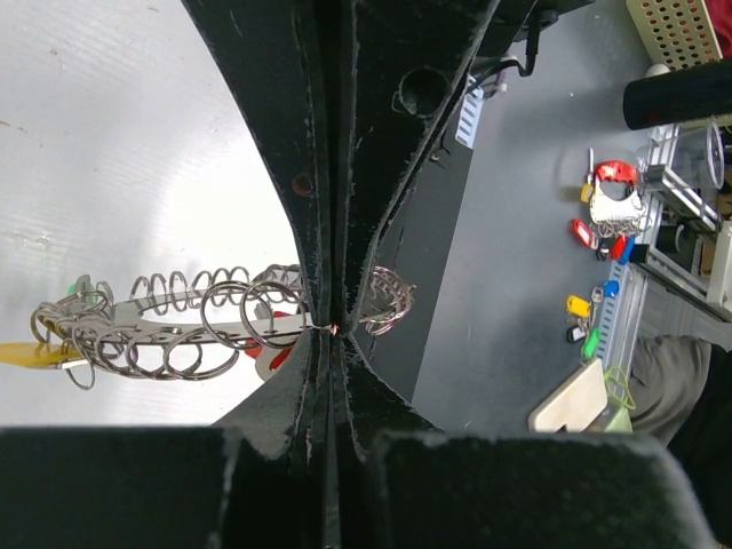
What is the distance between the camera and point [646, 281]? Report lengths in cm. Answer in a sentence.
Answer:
Looking through the camera, point [646, 281] is about 79.5 cm away.
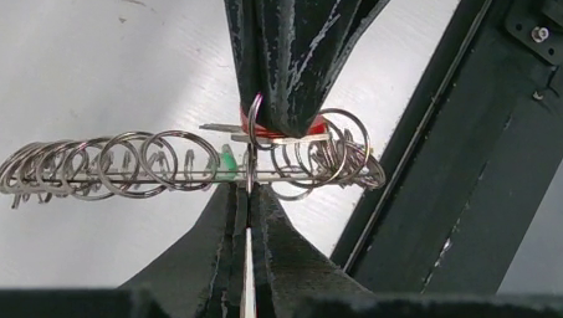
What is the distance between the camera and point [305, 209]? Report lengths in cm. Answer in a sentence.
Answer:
Looking through the camera, point [305, 209] is about 43.6 cm away.
